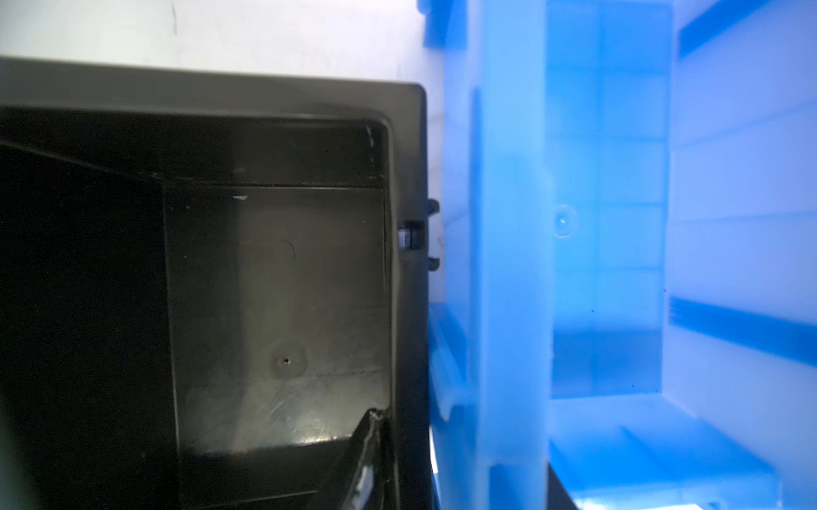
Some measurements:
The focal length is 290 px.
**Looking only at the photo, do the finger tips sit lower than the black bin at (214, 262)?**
Yes.

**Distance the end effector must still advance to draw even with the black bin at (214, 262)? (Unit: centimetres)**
Projected onto the approach axis, the distance from the fingertips to the black bin at (214, 262) comes to 5.7 centimetres.

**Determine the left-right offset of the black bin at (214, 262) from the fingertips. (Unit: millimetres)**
Lining my fingers up with the black bin at (214, 262) takes a sideways move of 98 millimetres left.

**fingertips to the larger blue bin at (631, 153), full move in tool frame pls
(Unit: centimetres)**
The fingertips will meet the larger blue bin at (631, 153) after a gripper-frame move of 11.3 centimetres right, 6.4 centimetres up and 10.1 centimetres forward.

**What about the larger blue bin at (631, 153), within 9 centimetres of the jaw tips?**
No

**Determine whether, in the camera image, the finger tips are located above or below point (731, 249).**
In the camera image, the finger tips are below point (731, 249).

